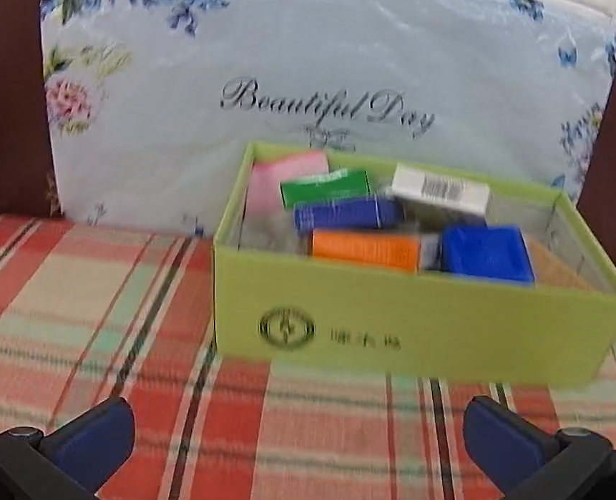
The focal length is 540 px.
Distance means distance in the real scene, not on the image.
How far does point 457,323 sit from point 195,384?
16.7cm

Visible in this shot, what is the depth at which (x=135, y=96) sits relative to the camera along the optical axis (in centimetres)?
40.5

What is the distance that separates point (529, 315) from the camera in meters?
0.311

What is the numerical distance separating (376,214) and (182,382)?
0.158 metres

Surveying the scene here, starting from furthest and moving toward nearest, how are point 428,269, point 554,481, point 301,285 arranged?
point 428,269 > point 301,285 > point 554,481

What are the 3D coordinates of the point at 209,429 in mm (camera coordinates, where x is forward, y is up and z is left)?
(294, -104, 57)

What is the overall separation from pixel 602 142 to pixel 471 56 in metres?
0.149

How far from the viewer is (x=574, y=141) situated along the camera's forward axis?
416 millimetres

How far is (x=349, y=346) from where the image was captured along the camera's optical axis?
1.095 ft

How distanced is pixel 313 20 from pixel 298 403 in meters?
0.274

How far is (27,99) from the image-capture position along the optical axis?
0.406 meters

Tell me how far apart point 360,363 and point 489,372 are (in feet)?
0.299

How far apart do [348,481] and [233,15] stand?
1.084 feet

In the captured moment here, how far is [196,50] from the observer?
1.268ft

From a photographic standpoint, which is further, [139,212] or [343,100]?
[139,212]

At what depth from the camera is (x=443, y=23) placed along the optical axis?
37.3cm

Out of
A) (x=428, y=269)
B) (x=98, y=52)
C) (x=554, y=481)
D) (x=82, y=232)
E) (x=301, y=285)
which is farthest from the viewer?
(x=82, y=232)

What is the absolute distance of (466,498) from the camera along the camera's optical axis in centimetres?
27.2

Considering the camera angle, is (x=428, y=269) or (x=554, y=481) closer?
(x=554, y=481)

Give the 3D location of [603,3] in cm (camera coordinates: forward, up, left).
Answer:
(37.3, 21.6, -25.5)

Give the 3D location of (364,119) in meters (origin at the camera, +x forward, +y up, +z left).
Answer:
(0.416, 0.104, -0.045)

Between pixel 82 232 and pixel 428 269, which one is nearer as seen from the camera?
pixel 428 269

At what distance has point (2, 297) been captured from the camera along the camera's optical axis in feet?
1.179
